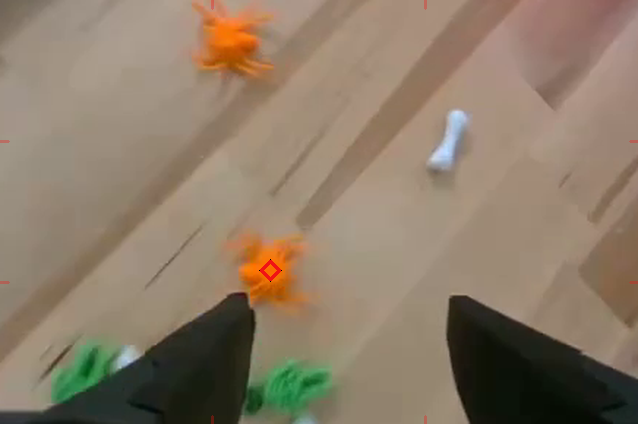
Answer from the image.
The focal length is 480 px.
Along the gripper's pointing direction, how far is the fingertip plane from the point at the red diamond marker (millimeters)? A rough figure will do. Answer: 53 millimetres.
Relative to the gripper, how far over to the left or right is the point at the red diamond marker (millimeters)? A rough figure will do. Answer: Left by 25 millimetres.
